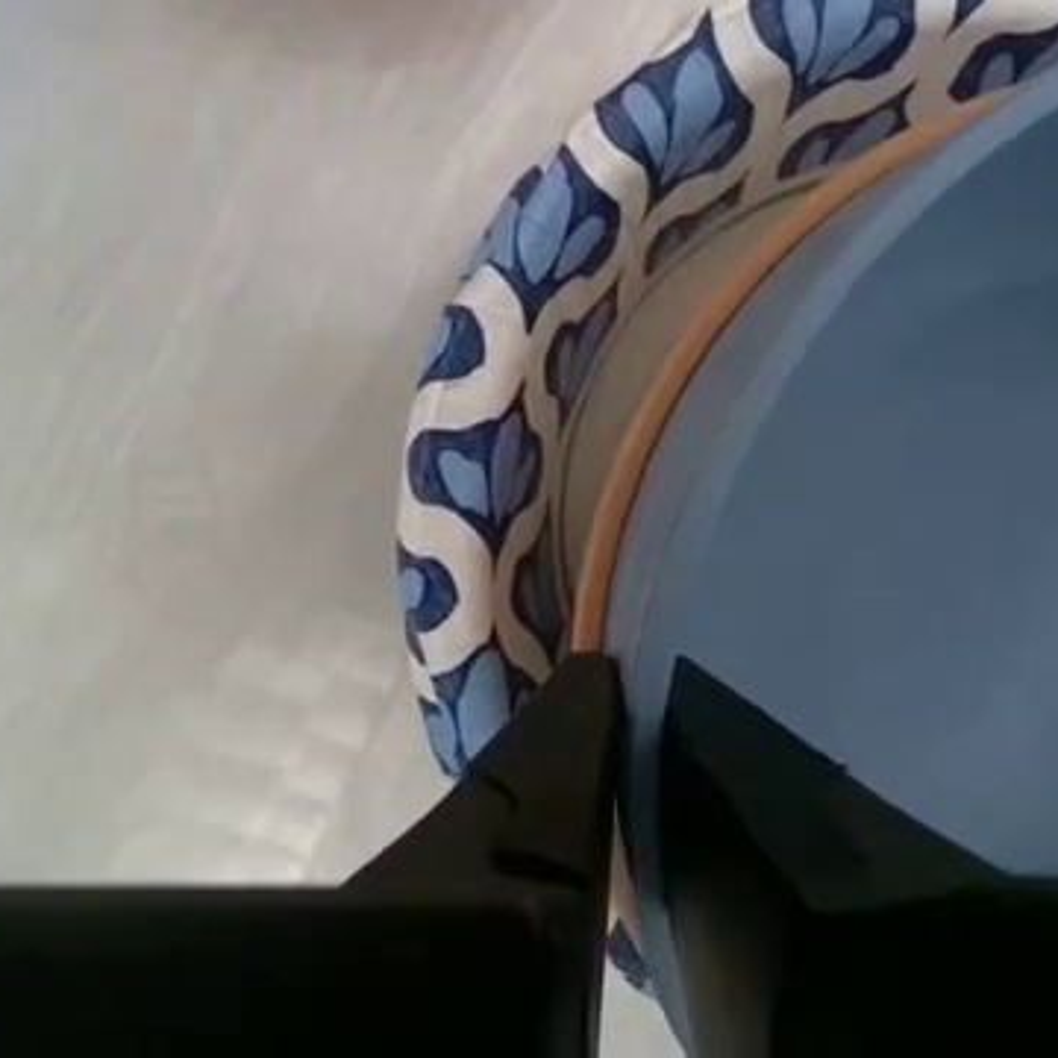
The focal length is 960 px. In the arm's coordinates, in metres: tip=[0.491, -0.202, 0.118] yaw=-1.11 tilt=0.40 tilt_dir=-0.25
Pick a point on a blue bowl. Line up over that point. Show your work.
Blue bowl: at (1047, 518)
Spot straight below the gripper: (524, 639)
Gap right in the picture ≈ 0.067 m
Gap up in the picture ≈ 0.019 m
Picture right, in the arm's axes = (cos(yaw), sin(yaw)) = (cos(-1.11), sin(-1.11)) = (0.445, -0.896)
Picture up, in the arm's axes = (-sin(yaw), cos(yaw)) = (0.896, 0.445)
Move = gap right × picture right + gap up × picture up = 0.067 × (0.445, -0.896) + 0.019 × (0.896, 0.445) = (0.047, -0.052) m
New position = tip + move = (0.491, -0.202) + (0.047, -0.052) = (0.538, -0.254) m
Length of the move = √(0.047² + (-0.052)²) = 0.070 m
Lined up to begin with (within 0.02 m)? 0.070 ≥ 0.02, so no
